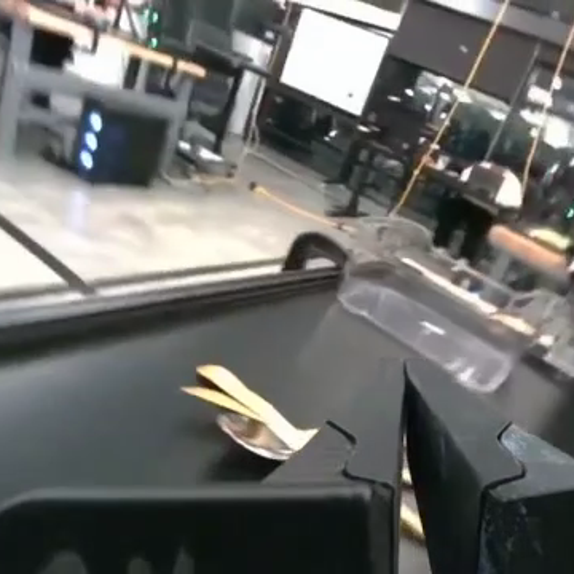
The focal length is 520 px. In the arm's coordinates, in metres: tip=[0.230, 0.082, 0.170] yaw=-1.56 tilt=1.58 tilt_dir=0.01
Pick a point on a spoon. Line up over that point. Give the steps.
Spoon: pixel (247, 431)
Going straight down, the gripper lands: below the image
Gap right in the image ≈ -0.014 m
Gap up in the image ≈ 0.207 m
Image right, in the arm's axes = (cos(yaw), sin(yaw)) = (cos(-1.56), sin(-1.56)) = (0.011, -1.000)
Image up, in the arm's axes = (-sin(yaw), cos(yaw)) = (1.000, 0.011)
Move = gap right × image right + gap up × image up = -0.014 × (0.011, -1.000) + 0.207 × (1.000, 0.011) = (0.207, 0.016) m
Goal = tip + move = (0.230, 0.082) + (0.207, 0.016) = (0.437, 0.098) m
Length of the move = √(0.207² + 0.016²) = 0.208 m
Lined up to begin with (within 0.02 m)? 0.208 ≥ 0.02, so no
